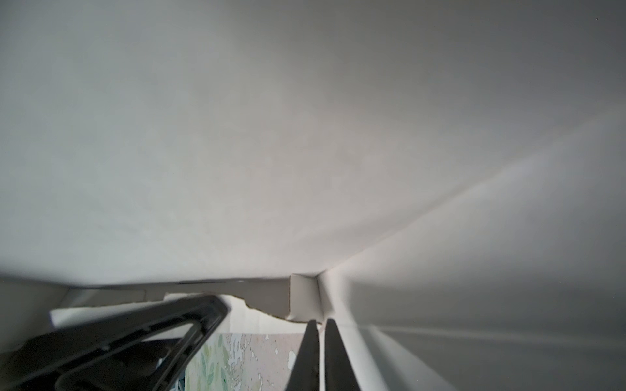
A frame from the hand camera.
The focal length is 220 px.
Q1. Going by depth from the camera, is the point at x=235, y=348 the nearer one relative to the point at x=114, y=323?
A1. no

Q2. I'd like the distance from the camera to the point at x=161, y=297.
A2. 11.8 cm

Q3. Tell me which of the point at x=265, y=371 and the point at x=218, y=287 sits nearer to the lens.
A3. the point at x=218, y=287

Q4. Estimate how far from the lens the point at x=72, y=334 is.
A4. 9.7 cm

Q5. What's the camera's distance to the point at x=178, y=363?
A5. 11.6 cm

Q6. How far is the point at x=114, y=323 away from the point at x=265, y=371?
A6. 20.9 cm

